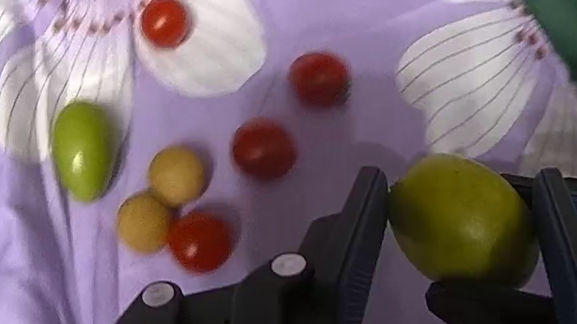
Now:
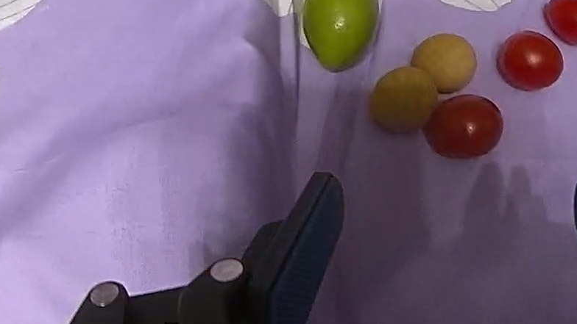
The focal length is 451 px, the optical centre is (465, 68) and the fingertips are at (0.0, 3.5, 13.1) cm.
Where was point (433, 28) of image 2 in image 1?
[174, 131]
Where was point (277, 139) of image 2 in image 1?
[55, 289]
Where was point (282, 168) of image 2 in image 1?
[65, 314]
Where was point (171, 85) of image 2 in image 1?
out of view
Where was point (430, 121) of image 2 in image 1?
[171, 240]
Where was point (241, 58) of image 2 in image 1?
[9, 223]
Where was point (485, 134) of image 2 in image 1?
[214, 247]
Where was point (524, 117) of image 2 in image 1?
[270, 209]
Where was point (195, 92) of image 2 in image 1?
out of view
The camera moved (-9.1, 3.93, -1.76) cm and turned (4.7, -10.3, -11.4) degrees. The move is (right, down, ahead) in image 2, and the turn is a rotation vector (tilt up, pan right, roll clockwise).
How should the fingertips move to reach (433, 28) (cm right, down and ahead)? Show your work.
Same point in image 1: (174, 131)
Lens distortion: too large to triangulate
Estimated depth: about 21.7 cm
Right of the camera = (x - centre x) * depth / focal length = (433 - 465) * 21.7 / 451 = -1.5 cm
Down from the camera = (y - centre y) * depth / focal length = (28 - 68) * 21.7 / 451 = -1.9 cm
From the fingertips = (right, down, depth) - fingertips = (-1.5, -1.9, 21.7) - (0.0, 3.5, 13.1) = (-1.5, -5.4, 8.6) cm
Between the fingers? no
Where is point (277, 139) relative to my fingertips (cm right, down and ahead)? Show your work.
Same point in image 1: (55, 289)
Lens distortion: too large to triangulate
Estimated depth: about 14.4 cm
Right of the camera: about -6.4 cm
Down from the camera: about 2.4 cm
From the fingertips = (right, down, depth) - fingertips = (-6.4, 2.4, 14.4) - (0.0, 3.5, 13.1) = (-6.4, -1.1, 1.3) cm
Between the fingers? no
